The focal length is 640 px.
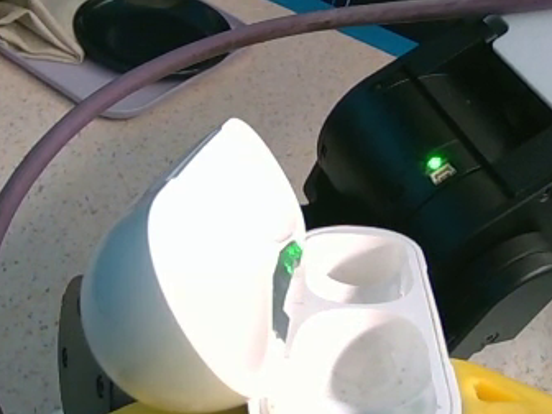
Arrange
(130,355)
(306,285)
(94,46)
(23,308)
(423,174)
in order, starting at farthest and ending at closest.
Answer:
(94,46) → (23,308) → (423,174) → (306,285) → (130,355)

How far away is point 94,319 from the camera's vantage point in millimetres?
69

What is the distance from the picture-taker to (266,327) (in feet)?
0.24

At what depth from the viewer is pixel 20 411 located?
384 millimetres

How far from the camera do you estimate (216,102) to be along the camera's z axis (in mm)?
610

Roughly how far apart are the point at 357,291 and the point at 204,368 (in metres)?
0.03

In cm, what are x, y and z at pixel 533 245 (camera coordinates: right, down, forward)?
(7.1, 1.1, 17.1)

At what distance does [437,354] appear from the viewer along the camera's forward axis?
0.07m

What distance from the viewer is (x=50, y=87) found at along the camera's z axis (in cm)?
57.5

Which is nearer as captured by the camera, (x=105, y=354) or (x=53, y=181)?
(x=105, y=354)

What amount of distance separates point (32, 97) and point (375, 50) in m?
0.38

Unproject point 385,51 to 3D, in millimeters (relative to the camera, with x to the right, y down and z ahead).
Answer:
(133, -189, 760)

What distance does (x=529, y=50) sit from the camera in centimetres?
17.9

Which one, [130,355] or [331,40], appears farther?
[331,40]

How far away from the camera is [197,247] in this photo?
72 millimetres

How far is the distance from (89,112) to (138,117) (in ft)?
1.22

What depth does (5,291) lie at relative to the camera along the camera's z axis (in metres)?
0.43

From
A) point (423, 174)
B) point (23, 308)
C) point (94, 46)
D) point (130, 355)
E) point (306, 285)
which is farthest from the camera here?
point (94, 46)

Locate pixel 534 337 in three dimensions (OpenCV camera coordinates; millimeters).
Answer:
(205, 104, 494)

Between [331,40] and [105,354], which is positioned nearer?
[105,354]

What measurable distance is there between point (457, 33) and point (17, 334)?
0.34 m

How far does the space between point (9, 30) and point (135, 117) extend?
5.35 inches

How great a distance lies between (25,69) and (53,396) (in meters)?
0.31
